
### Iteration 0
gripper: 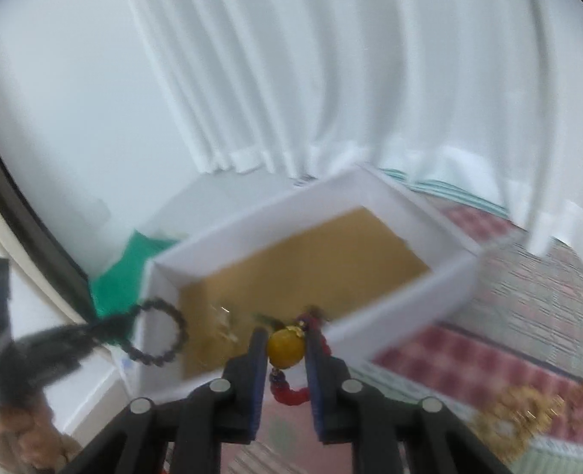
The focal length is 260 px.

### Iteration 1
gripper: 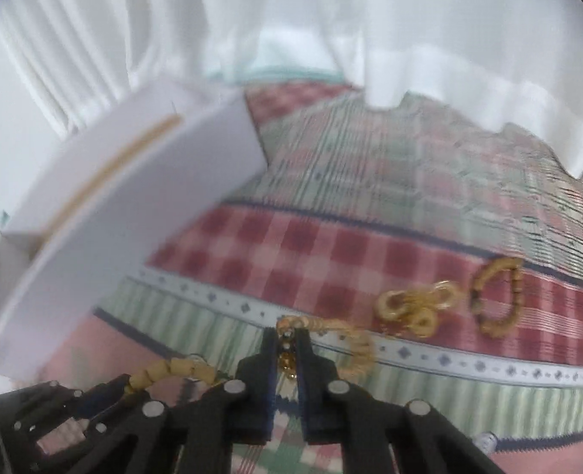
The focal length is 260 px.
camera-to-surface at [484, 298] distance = 6.7 inches
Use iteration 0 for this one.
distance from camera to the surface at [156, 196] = 37.6 inches
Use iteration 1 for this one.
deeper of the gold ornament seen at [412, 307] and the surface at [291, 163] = the surface at [291, 163]
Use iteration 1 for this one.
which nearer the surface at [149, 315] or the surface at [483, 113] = the surface at [149, 315]
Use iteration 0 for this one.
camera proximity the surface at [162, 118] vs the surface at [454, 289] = the surface at [454, 289]
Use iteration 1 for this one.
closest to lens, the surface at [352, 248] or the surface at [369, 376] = the surface at [369, 376]
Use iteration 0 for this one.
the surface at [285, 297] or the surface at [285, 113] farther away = the surface at [285, 113]
